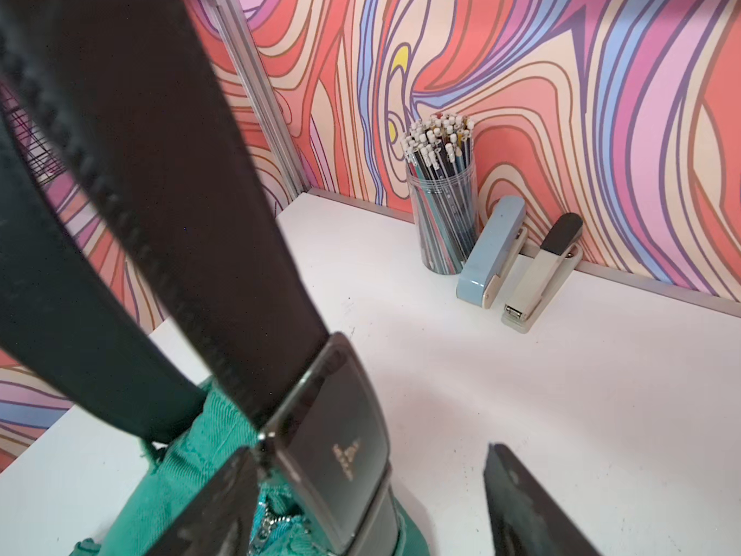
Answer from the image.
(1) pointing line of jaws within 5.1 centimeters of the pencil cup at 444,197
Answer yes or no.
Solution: no
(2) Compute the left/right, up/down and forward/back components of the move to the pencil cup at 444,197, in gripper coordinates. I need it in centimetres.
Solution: right by 8.0 centimeters, down by 4.8 centimeters, forward by 36.0 centimeters
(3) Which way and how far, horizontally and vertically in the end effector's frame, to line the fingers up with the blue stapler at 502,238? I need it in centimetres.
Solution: right by 16.0 centimeters, down by 10.0 centimeters
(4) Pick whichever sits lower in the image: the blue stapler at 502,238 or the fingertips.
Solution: the fingertips
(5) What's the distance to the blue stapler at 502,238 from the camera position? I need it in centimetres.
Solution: 46.6 centimeters
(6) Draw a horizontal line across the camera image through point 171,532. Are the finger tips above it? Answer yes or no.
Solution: yes
